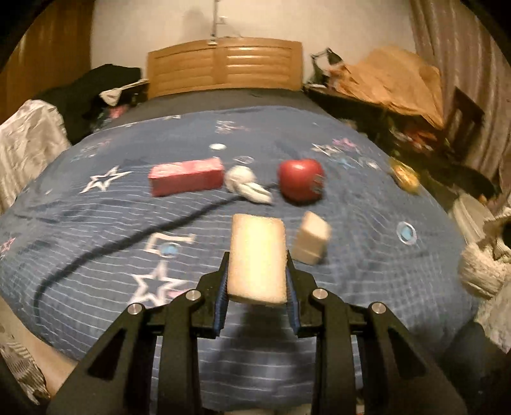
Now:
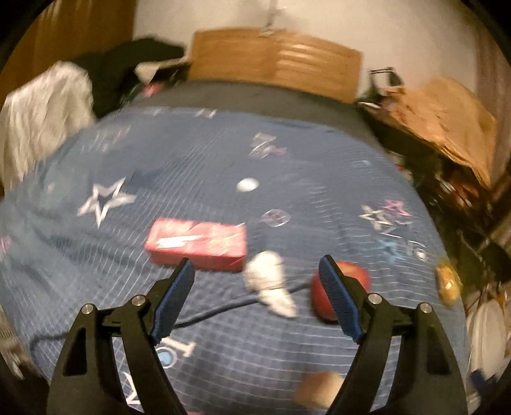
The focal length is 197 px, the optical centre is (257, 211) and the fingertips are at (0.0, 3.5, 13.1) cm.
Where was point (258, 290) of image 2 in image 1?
[238, 185]
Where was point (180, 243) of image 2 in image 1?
[175, 170]
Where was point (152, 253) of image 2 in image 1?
[155, 183]
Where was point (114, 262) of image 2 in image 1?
[123, 203]
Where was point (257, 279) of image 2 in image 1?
[235, 179]
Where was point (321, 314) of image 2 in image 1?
[293, 198]
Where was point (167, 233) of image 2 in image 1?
[164, 168]
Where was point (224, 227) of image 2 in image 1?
[205, 160]
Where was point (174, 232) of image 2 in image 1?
[169, 167]
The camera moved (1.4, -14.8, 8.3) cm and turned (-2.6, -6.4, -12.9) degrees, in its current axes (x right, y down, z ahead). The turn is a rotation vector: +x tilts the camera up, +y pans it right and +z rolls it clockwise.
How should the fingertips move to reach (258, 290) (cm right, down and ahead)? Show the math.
In image 1: (238, 185)
Lens distortion: small
Corrected for the turn = (238, 185) rotated by (2.6, 6.4, 12.9) degrees = (267, 175)
Disparity in y = 175 − 290 = -115 px
Pixels from centre = 175 − 211 = -36 px
Depth = (focal length × move down − pixels from centre × move ahead) / disparity = (197 × (-14.8) − (-36) × 8.3) / (-115) = (-2915.6 − (-298.8)) / (-115) = -2616.8 / (-115) = 22.8 cm
Right of the camera ≈ 0.2 cm
Down from the camera ≈ 9.7 cm
Offset = (right, down, depth) − fingertips = (0.2, 9.7, 22.8) − (0.0, 3.5, 13.1) = (0.2, 6.2, 9.7) cm
Would closing now pinch that exact spot? no
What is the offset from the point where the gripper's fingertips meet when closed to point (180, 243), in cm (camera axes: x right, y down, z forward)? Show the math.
In image 1: (175, 170)
Lens distortion: too large to triangulate
Depth ≈ 23.5 cm
Right of the camera ≈ -9.8 cm
Down from the camera ≈ 4.1 cm
Offset = (right, down, depth) − fingertips = (-9.8, 4.1, 23.5) − (0.0, 3.5, 13.1) = (-9.8, 0.6, 10.4) cm
Would closing now pinch that exact spot? no
